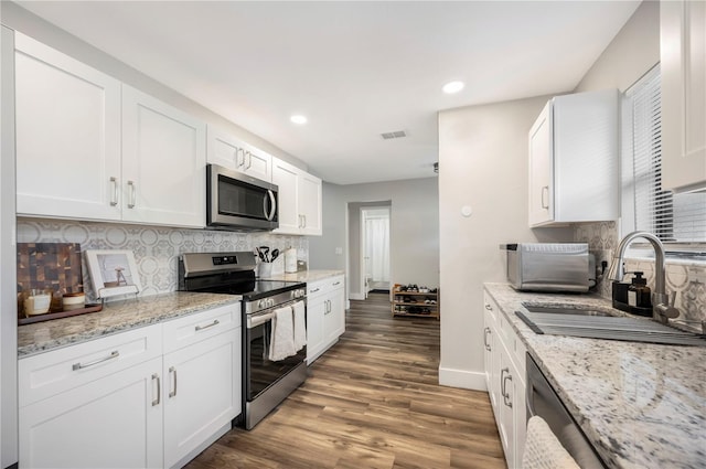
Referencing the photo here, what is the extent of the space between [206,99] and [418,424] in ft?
9.82

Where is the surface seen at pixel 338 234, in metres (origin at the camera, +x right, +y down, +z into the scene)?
(-0.31, 0.00, 5.91)

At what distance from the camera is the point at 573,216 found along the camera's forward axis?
1.66 meters

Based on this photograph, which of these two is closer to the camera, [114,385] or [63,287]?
[114,385]

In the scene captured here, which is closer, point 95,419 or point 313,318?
point 95,419

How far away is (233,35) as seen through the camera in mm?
1598

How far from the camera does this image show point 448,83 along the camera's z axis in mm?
2104

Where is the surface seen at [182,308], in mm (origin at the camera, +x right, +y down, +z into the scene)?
(-959, 416, 1579)

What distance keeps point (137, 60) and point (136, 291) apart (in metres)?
1.50

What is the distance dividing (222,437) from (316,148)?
9.73 ft

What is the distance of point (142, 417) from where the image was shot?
1354mm

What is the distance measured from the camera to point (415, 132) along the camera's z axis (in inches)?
121

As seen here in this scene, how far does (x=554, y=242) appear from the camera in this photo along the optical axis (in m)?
2.31

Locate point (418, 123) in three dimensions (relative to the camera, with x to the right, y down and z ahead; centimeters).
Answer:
(66, -111, 280)

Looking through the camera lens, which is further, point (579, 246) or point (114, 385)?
point (579, 246)

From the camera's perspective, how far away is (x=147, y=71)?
1.94m

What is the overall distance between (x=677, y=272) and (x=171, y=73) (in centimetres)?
306

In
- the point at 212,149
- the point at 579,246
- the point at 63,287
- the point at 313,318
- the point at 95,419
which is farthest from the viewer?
the point at 313,318

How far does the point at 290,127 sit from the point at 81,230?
188cm

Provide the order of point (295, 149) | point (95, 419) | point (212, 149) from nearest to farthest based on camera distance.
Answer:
point (95, 419) < point (212, 149) < point (295, 149)

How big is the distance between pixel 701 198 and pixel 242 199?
2.71 m

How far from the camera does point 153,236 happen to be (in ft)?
6.72

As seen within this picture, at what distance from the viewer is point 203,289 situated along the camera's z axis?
2.28 m
